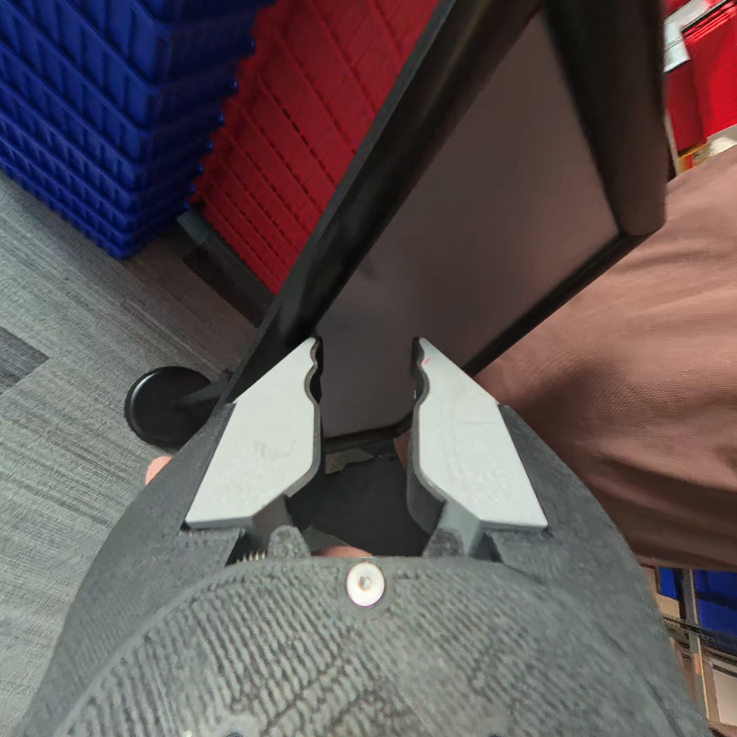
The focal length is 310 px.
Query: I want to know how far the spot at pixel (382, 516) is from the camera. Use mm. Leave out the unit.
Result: 545
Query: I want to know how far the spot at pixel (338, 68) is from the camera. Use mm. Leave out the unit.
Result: 614
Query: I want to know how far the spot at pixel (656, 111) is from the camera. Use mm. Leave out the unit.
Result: 117
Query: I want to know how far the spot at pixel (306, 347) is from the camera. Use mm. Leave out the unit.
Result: 121
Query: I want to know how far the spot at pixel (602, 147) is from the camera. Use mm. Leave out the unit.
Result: 128
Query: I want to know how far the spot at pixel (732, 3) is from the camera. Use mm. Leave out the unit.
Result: 1087
